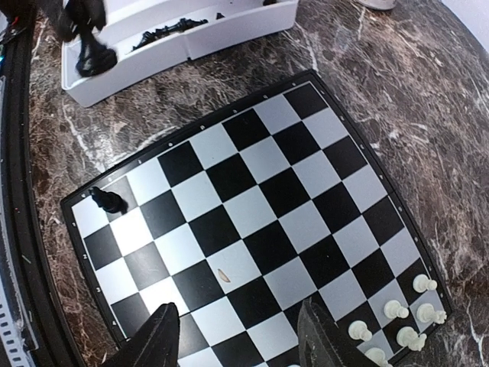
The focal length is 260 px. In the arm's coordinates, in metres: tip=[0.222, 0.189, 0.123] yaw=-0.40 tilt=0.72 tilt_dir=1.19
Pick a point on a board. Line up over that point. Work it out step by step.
Board: at (263, 208)
Where the gripper would land: (241, 287)
Offset right in the picture ~ 0.017 m
Offset up in the picture ~ 0.062 m
Picture right, in the arm's axes = (cos(yaw), sin(yaw)) = (cos(-0.40), sin(-0.40)) = (0.921, -0.389)
Picture up, in the arm's axes = (-sin(yaw), cos(yaw)) = (0.389, 0.921)
Move = offset right * picture right + offset up * picture up = 0.017 * (0.921, -0.389) + 0.062 * (0.389, 0.921) = (0.040, 0.050) m
Goal = tip + move = (0.222, 0.189) + (0.040, 0.050) = (0.262, 0.239) m
Distance to move = sqrt(0.040**2 + 0.050**2) = 0.064 m
Lined up before moving (within 0.02 m)? 0.064 >= 0.02, so no
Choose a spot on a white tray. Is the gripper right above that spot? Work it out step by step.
White tray: at (248, 21)
Where the gripper would land: (241, 287)
Offset right in the picture ~ 0.010 m
Offset up in the picture ~ 0.253 m
Picture right, in the arm's axes = (cos(yaw), sin(yaw)) = (cos(-0.40), sin(-0.40)) = (0.921, -0.389)
Picture up, in the arm's axes = (-sin(yaw), cos(yaw)) = (0.389, 0.921)
Move = offset right * picture right + offset up * picture up = 0.010 * (0.921, -0.389) + 0.253 * (0.389, 0.921) = (0.108, 0.229) m
Goal = tip + move = (0.222, 0.189) + (0.108, 0.229) = (0.330, 0.418) m
Distance to move = sqrt(0.108**2 + 0.229**2) = 0.253 m
Lined up (within 0.02 m)? 0.253 >= 0.02, so no
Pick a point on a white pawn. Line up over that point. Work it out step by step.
White pawn: at (408, 338)
Where the gripper would land: (241, 287)
Offset right in the picture ~ 0.136 m
Offset up in the picture ~ -0.053 m
Picture right, in the arm's axes = (cos(yaw), sin(yaw)) = (cos(-0.40), sin(-0.40)) = (0.921, -0.389)
Picture up, in the arm's axes = (-sin(yaw), cos(yaw)) = (0.389, 0.921)
Move = offset right * picture right + offset up * picture up = 0.136 * (0.921, -0.389) + (-0.053) * (0.389, 0.921) = (0.105, -0.102) m
Goal = tip + move = (0.222, 0.189) + (0.105, -0.102) = (0.327, 0.087) m
Distance to move = sqrt(0.105**2 + (-0.102)**2) = 0.146 m
Lined up before moving (within 0.02 m)? 0.146 >= 0.02, so no
